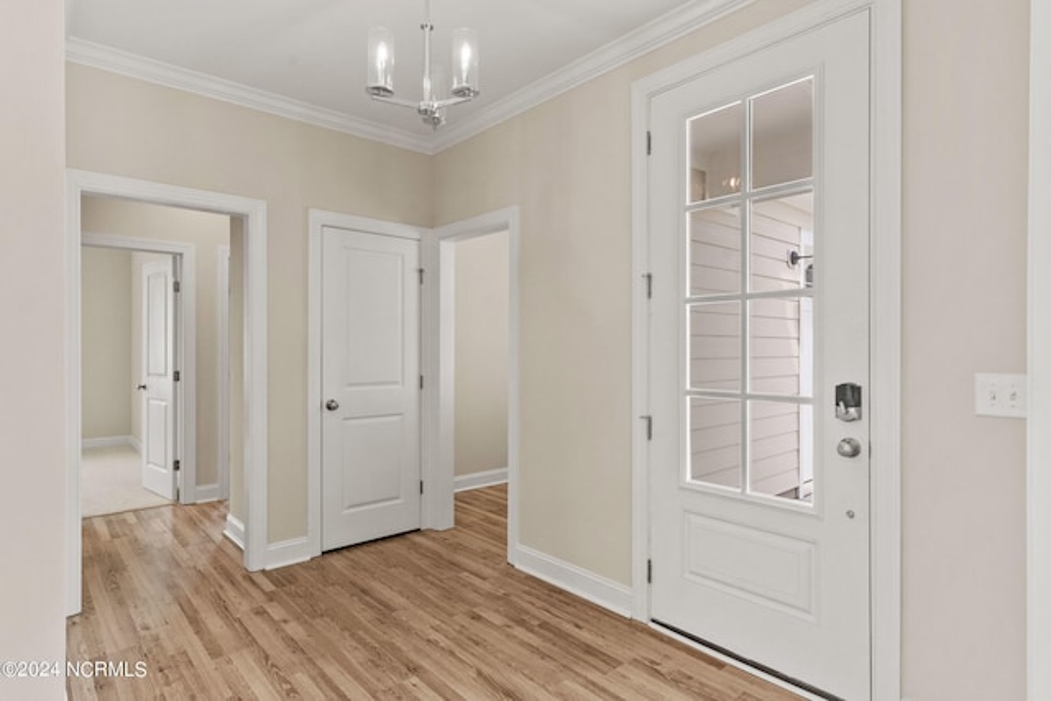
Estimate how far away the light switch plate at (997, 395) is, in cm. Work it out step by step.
Edge pixels: (974, 395), (1026, 395)
Physical size: about 15.2 cm
Size in the image = 1026 - 974 = 52 px
Focal length: about 590 px
Distance from the camera = focal length * physical size / size in the image = 590 * 15.2 / 52 = 172.5 cm
